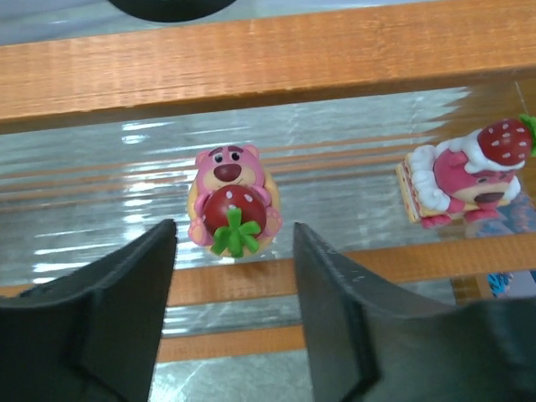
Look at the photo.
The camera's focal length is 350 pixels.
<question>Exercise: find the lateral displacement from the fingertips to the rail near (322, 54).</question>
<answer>Right: 2.3 cm</answer>
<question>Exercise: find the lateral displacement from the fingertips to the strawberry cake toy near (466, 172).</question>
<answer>Right: 10.9 cm</answer>
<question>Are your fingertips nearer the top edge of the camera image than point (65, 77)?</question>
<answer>Nope</answer>
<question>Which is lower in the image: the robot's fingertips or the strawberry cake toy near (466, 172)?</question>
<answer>The robot's fingertips</answer>
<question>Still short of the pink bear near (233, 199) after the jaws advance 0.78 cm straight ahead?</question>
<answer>Yep</answer>
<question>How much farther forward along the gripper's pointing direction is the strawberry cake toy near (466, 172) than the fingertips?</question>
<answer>About 3.1 cm</answer>
